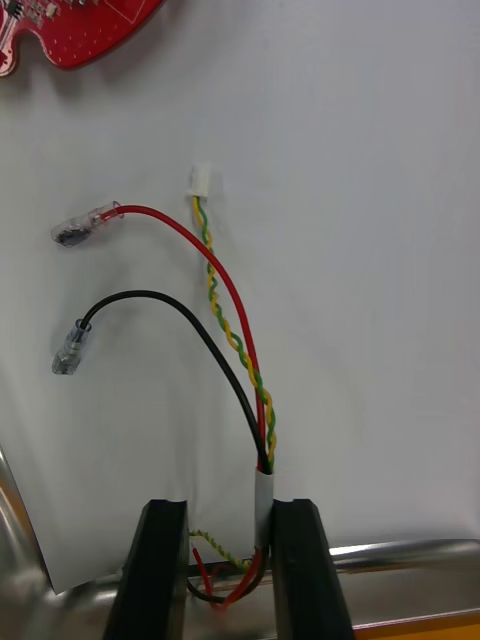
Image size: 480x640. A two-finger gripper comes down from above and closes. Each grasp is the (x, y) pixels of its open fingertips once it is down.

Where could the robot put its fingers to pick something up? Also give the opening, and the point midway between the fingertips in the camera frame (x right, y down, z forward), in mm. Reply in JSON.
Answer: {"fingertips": [[199, 394], [289, 365]], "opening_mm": 30, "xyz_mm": [4, 19, 126]}

